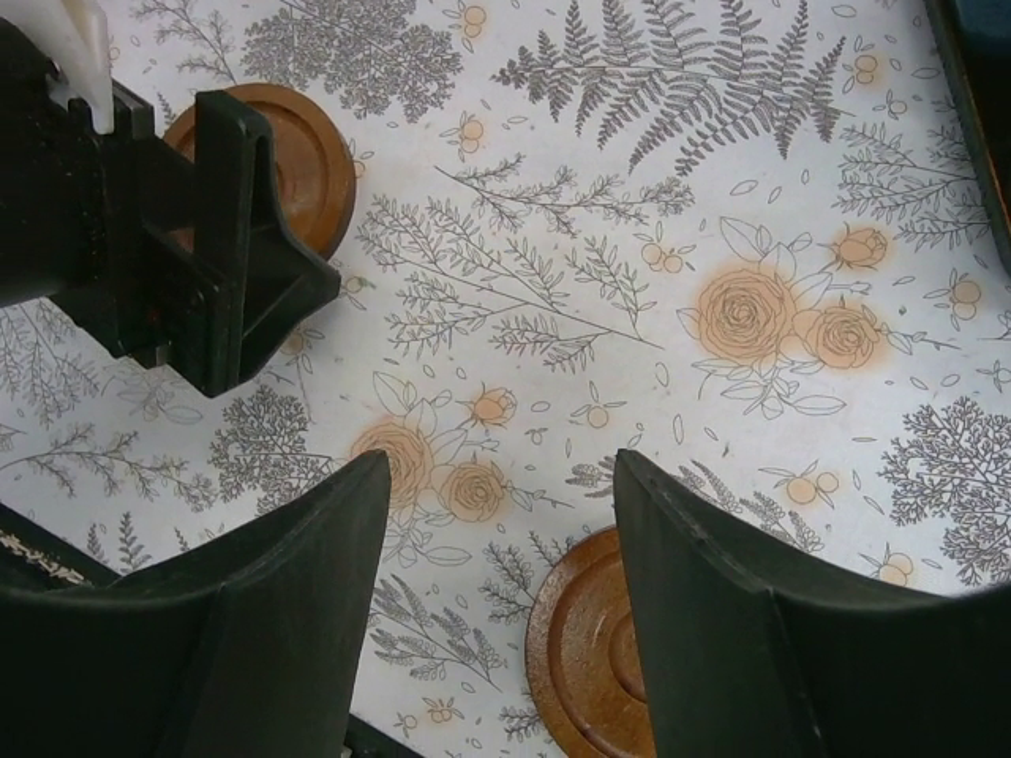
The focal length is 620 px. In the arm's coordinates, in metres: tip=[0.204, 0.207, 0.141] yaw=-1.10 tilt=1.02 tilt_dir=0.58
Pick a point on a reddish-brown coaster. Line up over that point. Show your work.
Reddish-brown coaster: at (585, 671)
Where the gripper would land: (556, 469)
Offset right in the picture ≈ 0.011 m
Offset up in the picture ≈ -0.083 m
Picture right, in the arm's axes = (cos(yaw), sin(yaw)) = (cos(-1.10), sin(-1.10)) = (0.454, -0.891)
Picture up, in the arm's axes = (-sin(yaw), cos(yaw)) = (0.891, 0.454)
Move = offset right * picture right + offset up * picture up = 0.011 * (0.454, -0.891) + (-0.083) * (0.891, 0.454) = (-0.069, -0.047) m
New position = tip + move = (0.204, 0.207) + (-0.069, -0.047) = (0.135, 0.160) m
Distance to move = sqrt((-0.069)^2 + (-0.047)^2) = 0.083 m
Already lined up (within 0.02 m)? 0.083 >= 0.02, so no
